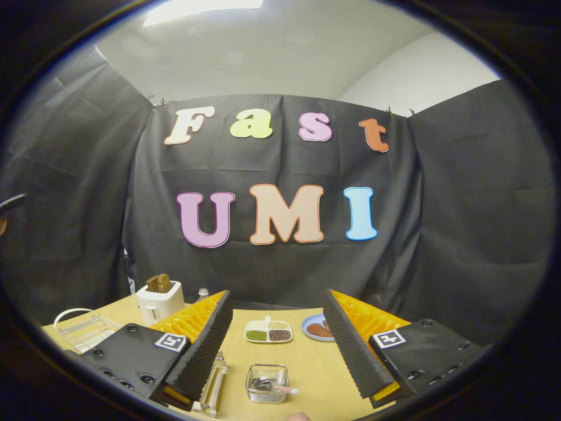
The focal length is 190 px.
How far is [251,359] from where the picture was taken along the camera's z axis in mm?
369

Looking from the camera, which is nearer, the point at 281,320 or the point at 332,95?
the point at 281,320

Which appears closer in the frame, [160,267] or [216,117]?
[160,267]

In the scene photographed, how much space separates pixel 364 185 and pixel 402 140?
1.597 feet

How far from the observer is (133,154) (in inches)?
33.96

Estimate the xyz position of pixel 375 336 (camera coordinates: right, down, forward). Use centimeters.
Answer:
(4.4, 6.6, 6.1)

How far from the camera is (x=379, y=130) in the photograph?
3.247 feet

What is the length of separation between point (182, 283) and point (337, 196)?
0.950 meters

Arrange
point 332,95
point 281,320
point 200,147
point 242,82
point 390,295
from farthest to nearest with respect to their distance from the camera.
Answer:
point 332,95 > point 242,82 > point 200,147 > point 390,295 > point 281,320

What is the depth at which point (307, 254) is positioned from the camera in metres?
0.870

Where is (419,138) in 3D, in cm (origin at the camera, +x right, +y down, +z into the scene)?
(86.8, -53.4, 88.2)

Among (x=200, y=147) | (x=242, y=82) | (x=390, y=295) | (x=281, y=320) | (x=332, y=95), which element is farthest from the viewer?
(x=332, y=95)

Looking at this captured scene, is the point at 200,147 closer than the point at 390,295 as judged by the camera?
No

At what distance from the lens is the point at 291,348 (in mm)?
433

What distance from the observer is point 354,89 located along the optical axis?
1.689m

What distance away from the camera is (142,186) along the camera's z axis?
0.864 meters

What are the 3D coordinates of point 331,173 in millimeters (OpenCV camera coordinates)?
(262, -217, 945)

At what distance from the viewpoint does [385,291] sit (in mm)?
800

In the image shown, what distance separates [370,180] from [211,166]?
0.845m

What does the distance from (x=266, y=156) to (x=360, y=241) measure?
2.246ft

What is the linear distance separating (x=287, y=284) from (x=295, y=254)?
0.568 ft

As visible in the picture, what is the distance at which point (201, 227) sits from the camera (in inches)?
34.66

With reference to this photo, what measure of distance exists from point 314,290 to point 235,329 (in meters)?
0.443
